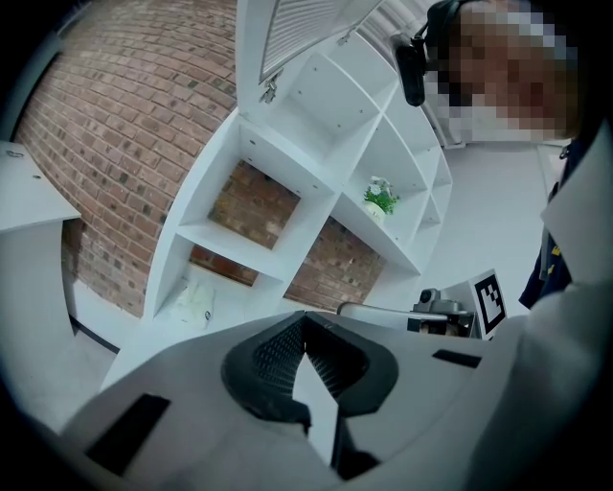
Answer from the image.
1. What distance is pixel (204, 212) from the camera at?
370 mm.
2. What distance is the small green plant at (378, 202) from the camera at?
493 mm.
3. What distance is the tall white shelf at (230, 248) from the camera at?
291 mm.
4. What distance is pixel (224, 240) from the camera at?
326 mm.
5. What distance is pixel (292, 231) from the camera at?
447 mm.
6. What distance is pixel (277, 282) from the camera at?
368 mm.
